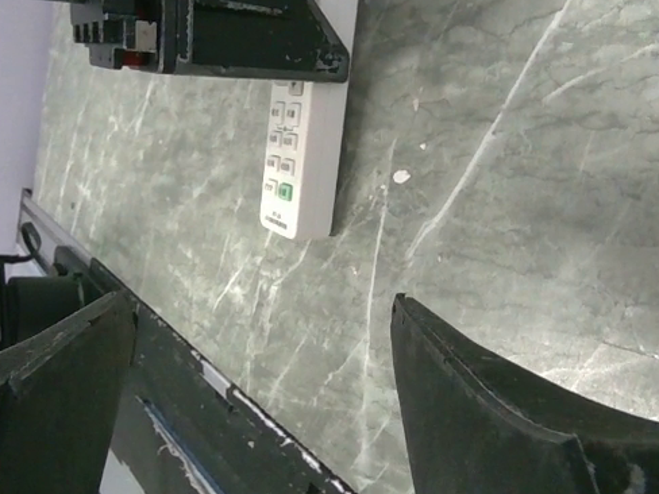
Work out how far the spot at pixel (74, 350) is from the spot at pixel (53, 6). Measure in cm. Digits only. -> 68.7
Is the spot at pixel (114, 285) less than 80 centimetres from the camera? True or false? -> true
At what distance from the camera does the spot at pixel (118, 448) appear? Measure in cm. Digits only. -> 44.1
